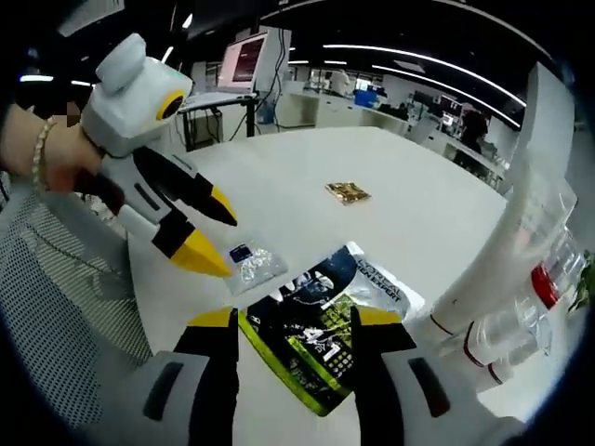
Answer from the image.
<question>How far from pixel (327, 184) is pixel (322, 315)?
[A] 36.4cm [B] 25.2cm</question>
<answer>B</answer>
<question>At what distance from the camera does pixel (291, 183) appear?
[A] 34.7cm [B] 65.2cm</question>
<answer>A</answer>
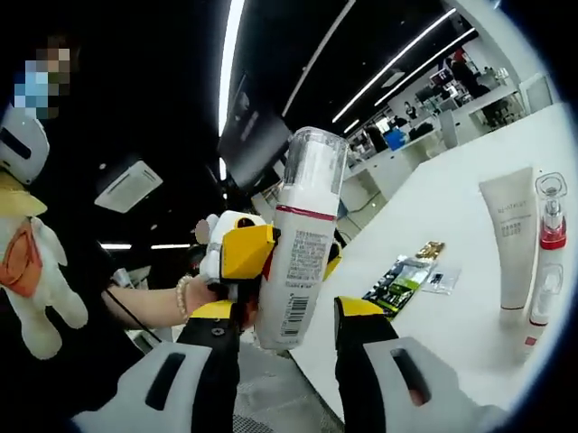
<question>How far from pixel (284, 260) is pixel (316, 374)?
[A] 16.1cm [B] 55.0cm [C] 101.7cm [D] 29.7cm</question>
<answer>D</answer>
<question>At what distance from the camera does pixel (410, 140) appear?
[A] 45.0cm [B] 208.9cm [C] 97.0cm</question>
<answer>B</answer>
